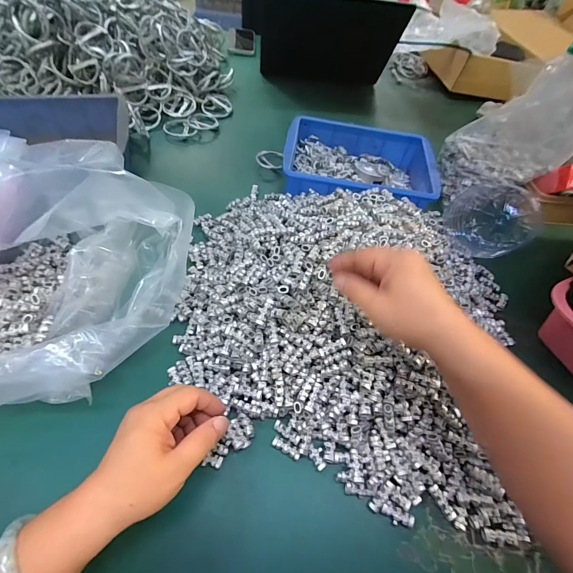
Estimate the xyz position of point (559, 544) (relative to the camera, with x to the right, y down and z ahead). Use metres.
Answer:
(0.187, 0.177, 0.222)

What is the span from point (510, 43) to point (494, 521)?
1121mm

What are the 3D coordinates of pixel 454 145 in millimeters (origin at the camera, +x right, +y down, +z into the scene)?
(282, -238, 547)

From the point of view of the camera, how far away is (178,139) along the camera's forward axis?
2.042 ft

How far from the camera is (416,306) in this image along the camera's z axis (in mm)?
239

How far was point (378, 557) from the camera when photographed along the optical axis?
0.938ft

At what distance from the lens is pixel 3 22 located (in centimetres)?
58.8

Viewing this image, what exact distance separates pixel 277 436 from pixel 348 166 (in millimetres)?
443

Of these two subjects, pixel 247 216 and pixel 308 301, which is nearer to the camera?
pixel 308 301

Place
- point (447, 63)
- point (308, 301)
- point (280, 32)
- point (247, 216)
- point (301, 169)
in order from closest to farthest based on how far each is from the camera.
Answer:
point (308, 301), point (247, 216), point (301, 169), point (280, 32), point (447, 63)

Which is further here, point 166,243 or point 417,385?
point 166,243

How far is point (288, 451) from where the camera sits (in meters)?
0.32

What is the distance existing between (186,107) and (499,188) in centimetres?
59.9

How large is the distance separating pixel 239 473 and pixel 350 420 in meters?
0.12

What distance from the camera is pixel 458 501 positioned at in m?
0.31

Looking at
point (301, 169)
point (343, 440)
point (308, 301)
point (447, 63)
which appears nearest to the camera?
point (343, 440)

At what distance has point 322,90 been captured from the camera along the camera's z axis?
0.81 m

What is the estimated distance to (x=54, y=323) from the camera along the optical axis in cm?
32.0

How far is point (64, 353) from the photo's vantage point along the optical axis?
301 millimetres

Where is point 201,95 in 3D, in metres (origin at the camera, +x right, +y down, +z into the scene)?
(-0.179, -0.402, 0.684)

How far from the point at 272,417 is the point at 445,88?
90.0cm

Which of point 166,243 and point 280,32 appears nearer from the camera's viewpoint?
point 166,243

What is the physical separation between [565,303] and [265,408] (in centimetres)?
35.7
